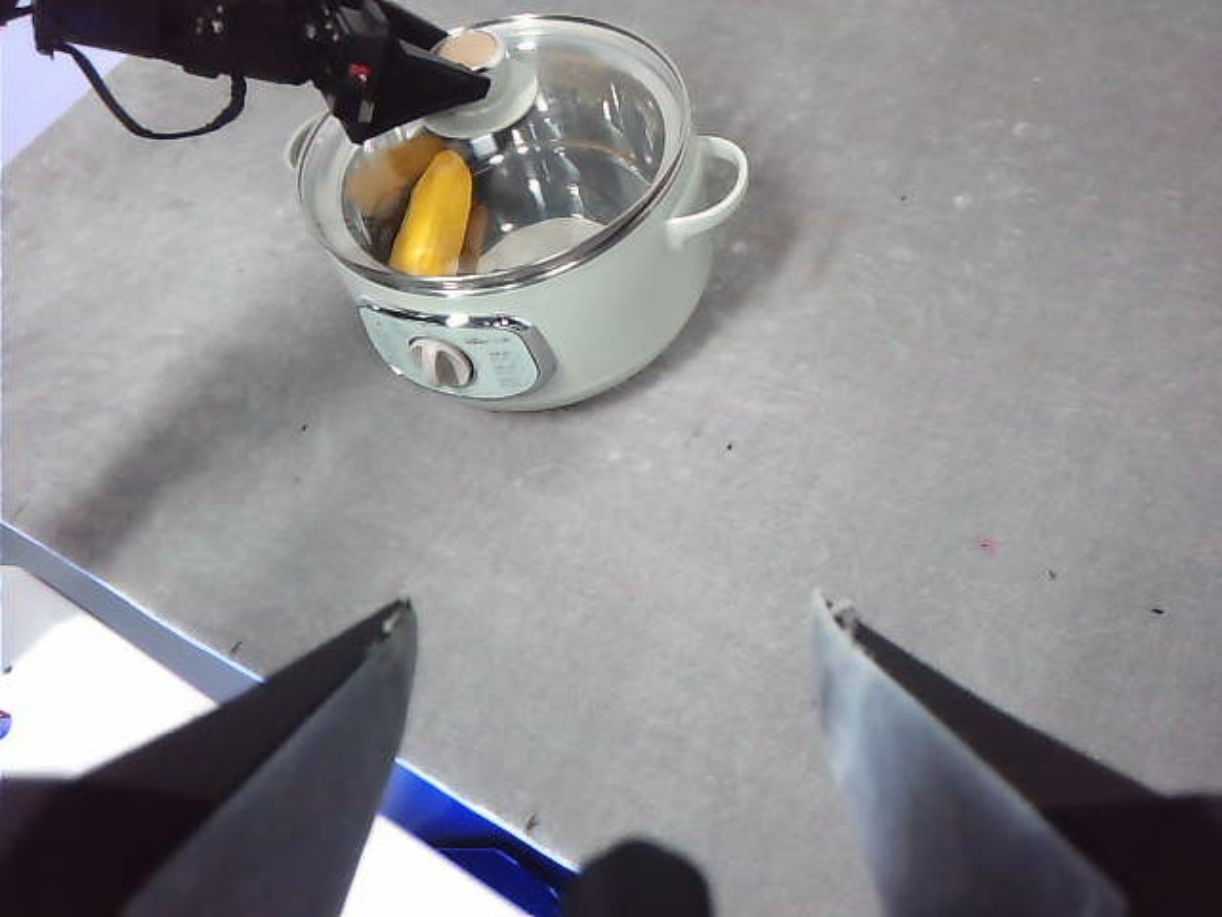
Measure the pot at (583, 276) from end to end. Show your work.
Actual size ≈ 22.3 cm
Opposite edges: (359, 313), (691, 121)
Size in pixels = sqrt((691 - 359)^2 + (313 - 121)^2) = 384 px
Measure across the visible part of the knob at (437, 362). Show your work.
Actual size ≈ 3.2 cm
Opposite edges: (417, 362), (470, 362)
Size in pixels = 470 - 417 = 53 px
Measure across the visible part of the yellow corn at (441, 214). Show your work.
Actual size ≈ 3.9 cm
Opposite edges: (407, 206), (466, 221)
Size in pixels = sqrt((466 - 407)^2 + (221 - 206)^2) = 61 px
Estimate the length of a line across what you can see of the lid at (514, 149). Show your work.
Actual size ≈ 22.3 cm
Opposite edges: (346, 264), (659, 52)
Size in pixels = sqrt((659 - 346)^2 + (264 - 52)^2) = 378 px
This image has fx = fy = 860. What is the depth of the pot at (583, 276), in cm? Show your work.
Distance = focal length * actual size / size in pixels = 860 * 22.3 / 384 = 49.9 cm
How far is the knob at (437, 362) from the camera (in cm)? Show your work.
Distance = focal length * actual size / size in pixels = 860 * 3.2 / 53 = 51.9 cm
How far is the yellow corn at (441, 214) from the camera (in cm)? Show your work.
Distance = focal length * actual size / size in pixels = 860 * 3.9 / 61 = 55.0 cm
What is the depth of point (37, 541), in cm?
58.2
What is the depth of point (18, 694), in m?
0.525
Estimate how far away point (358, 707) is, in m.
0.102
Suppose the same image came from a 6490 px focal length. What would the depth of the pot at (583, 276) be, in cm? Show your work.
Distance = focal length * actual size / size in pixels = 6490 * 22.3 / 384 = 376.9 cm
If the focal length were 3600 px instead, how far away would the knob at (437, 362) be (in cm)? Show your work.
Distance = focal length * actual size / size in pixels = 3600 * 3.2 / 53 = 217.4 cm
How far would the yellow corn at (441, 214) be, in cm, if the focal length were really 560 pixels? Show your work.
Distance = focal length * actual size / size in pixels = 560 * 3.9 / 61 = 35.8 cm
